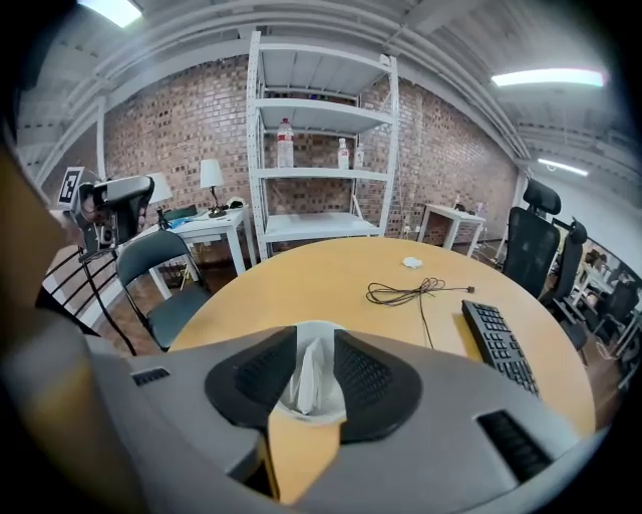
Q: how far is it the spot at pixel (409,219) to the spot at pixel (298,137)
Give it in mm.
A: approx. 1690 mm
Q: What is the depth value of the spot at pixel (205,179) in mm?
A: approx. 749 mm
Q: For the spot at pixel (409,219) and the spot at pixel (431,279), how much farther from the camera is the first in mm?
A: approx. 1519 mm
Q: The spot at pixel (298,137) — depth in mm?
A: approx. 1192 mm
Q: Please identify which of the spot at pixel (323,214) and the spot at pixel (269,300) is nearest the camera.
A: the spot at pixel (269,300)
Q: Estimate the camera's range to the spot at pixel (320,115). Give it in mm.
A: approx. 782 mm
